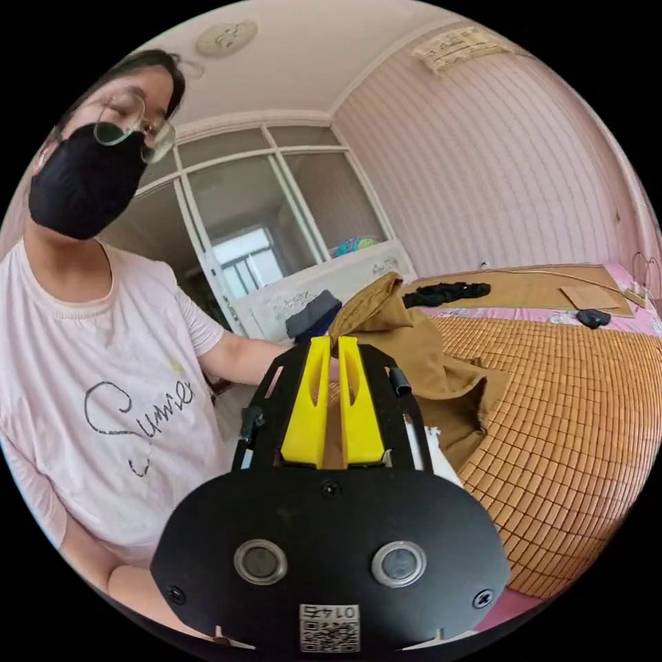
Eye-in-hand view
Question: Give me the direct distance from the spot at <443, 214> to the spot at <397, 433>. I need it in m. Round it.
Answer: ~2.6 m

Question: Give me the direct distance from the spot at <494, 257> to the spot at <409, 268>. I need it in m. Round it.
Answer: ~1.1 m

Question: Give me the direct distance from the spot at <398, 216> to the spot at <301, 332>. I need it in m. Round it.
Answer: ~2.3 m

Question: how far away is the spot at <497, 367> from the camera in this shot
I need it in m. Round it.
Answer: ~0.5 m

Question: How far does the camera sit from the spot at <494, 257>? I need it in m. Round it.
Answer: ~1.5 m

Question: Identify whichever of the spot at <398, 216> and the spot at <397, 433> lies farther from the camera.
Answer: The spot at <398, 216>

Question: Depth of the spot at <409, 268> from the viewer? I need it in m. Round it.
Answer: ~2.4 m

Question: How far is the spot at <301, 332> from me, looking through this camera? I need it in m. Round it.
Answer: ~1.2 m

